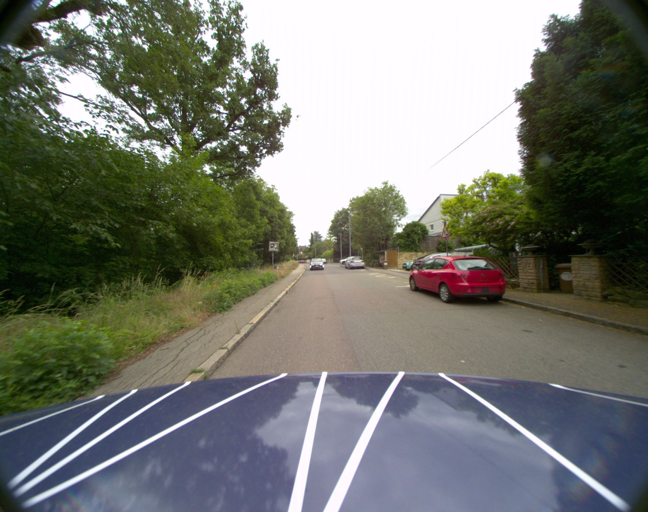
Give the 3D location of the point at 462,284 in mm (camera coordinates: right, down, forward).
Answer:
(3838, 712, 6375)

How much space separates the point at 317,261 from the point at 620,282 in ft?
84.8

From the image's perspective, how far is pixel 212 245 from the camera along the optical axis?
482 inches

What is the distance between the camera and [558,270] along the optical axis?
7174mm

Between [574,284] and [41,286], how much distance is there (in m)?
14.5

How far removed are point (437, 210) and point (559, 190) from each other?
32.2 metres

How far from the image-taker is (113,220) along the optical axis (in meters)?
6.81

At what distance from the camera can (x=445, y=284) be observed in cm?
679

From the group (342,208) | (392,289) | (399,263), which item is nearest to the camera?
(392,289)

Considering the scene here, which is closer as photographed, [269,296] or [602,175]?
[602,175]

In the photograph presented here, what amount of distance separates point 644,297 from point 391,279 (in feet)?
33.1

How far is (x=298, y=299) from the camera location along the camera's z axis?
9.10 metres

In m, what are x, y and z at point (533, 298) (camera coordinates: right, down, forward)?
(6.51, 1.23, 7.13)

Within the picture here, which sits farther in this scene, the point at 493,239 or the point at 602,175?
the point at 493,239

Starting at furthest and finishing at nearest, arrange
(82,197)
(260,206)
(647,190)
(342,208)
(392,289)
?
(342,208)
(260,206)
(392,289)
(82,197)
(647,190)

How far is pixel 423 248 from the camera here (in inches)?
960

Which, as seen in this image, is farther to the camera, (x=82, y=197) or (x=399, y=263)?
(x=399, y=263)

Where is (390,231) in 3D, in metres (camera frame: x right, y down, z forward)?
(7.49, -3.10, 26.35)

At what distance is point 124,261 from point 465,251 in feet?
90.9

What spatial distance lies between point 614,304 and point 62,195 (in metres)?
14.3

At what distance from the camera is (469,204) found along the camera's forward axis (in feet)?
40.5

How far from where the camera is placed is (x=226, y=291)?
800 centimetres

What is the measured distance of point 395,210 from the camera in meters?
28.6
